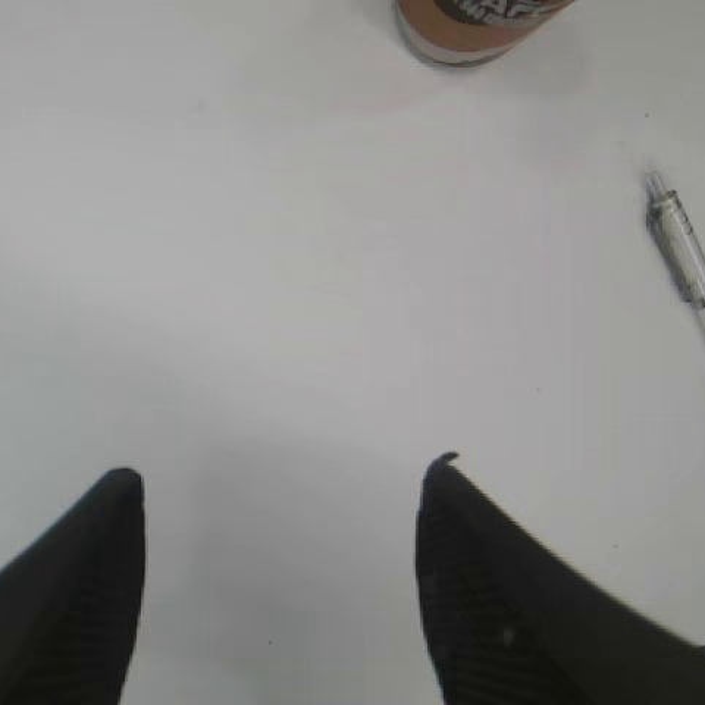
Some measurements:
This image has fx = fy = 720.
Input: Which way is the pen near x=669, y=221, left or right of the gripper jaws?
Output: Pretty sure it's right.
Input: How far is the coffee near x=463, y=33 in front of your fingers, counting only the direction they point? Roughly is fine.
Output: Something like 19 centimeters.
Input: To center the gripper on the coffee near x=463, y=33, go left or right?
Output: The coffee near x=463, y=33? right.
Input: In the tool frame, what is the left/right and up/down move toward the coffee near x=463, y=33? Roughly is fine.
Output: It's 7 centimeters right and 8 centimeters up.
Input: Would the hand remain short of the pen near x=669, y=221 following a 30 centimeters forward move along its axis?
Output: nope
